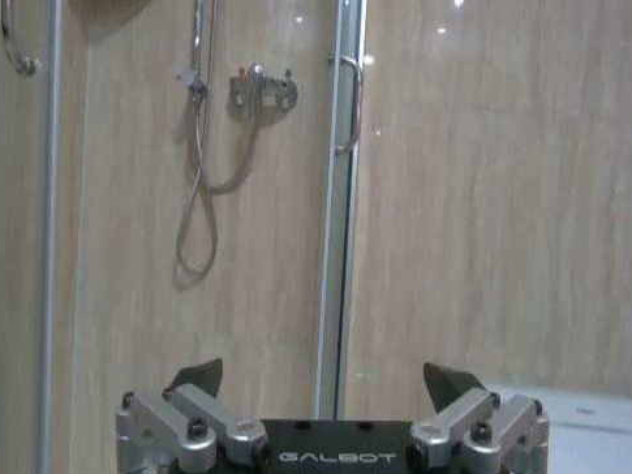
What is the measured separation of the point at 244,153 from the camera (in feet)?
4.260

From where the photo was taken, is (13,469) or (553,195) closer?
(13,469)

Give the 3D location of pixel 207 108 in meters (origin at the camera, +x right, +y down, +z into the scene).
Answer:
(-0.335, -0.298, 1.301)

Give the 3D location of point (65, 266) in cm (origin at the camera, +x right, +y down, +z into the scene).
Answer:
(-74.2, 6.5, 123.3)

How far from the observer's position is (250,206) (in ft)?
4.246

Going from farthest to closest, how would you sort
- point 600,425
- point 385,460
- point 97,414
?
point 97,414 > point 600,425 > point 385,460

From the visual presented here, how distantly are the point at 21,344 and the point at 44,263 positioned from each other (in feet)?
1.945

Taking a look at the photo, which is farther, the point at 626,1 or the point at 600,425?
the point at 626,1

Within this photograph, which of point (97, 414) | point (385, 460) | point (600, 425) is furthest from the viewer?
point (97, 414)

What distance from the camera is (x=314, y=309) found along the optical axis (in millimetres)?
1279

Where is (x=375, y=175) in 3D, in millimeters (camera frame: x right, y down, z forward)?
(182, -142, 1299)

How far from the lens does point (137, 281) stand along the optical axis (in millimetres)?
1287

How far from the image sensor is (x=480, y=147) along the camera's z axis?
1.301 metres

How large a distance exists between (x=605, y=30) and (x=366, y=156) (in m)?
0.782

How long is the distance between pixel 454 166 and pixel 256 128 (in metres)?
0.610

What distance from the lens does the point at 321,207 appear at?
125.0cm

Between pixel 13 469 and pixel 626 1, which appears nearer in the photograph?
pixel 13 469

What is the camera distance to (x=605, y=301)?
1287 millimetres

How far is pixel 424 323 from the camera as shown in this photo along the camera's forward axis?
128.7 cm

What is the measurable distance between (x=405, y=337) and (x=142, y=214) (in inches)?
33.51

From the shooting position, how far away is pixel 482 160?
51.16 inches

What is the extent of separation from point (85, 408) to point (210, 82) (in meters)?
0.842

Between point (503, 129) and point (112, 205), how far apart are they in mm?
1210
